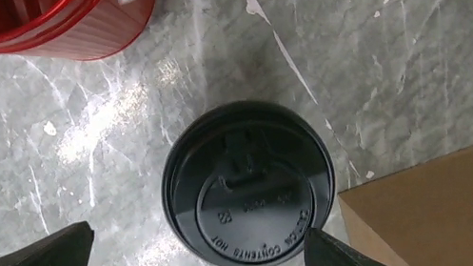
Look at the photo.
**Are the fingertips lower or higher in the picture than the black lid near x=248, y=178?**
Lower

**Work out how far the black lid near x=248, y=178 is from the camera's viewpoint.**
About 18.1 centimeters

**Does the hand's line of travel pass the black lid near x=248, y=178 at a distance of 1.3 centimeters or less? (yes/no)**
No

